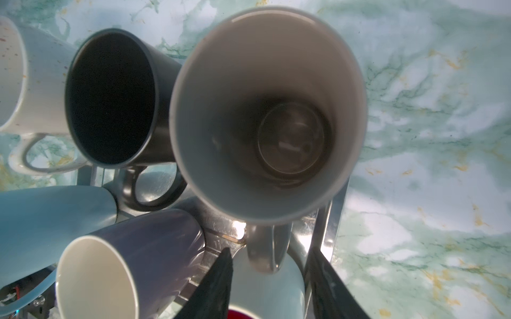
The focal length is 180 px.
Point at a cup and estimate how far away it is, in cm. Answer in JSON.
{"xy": [291, 140], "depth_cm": 17.2}
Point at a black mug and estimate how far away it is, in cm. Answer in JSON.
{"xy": [121, 76], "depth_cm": 13.7}
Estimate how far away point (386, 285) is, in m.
0.16
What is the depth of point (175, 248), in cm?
16.6
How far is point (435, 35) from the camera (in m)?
0.15
